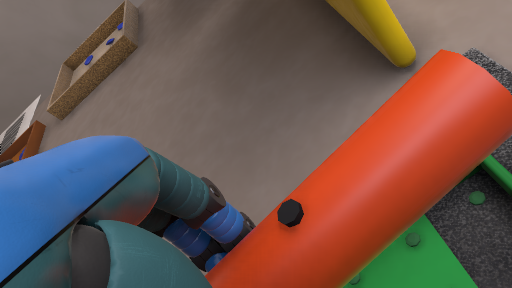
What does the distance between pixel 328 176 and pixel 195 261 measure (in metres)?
0.079

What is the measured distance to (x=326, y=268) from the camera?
146mm

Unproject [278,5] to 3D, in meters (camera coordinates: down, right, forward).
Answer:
(-0.239, 0.039, 0.722)

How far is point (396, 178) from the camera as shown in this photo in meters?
0.140

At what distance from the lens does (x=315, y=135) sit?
1.565ft

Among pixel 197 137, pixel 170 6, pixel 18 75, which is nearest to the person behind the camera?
pixel 197 137

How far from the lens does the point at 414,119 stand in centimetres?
14.1

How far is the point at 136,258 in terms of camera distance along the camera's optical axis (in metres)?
0.082

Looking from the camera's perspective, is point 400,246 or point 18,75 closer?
point 400,246

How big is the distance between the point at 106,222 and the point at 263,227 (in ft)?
0.266

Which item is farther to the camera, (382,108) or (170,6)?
(170,6)

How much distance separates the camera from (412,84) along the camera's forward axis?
0.492 feet

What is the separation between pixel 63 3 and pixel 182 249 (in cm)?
244.0

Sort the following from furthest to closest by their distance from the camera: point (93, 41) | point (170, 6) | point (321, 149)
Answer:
point (93, 41) → point (170, 6) → point (321, 149)

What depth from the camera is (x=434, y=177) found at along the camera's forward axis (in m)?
0.141

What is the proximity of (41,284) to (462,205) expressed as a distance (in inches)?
12.58

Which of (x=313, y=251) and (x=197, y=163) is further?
(x=197, y=163)

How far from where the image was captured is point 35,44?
2.355m

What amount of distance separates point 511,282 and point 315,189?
0.661 ft

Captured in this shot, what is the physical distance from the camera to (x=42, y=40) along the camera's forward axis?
2351 millimetres

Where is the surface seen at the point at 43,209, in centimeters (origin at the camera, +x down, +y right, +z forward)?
(1.2, -3.8, 7.5)

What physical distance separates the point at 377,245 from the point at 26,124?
155.6 cm

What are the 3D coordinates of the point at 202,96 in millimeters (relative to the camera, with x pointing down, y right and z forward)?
(-81, -91, 714)
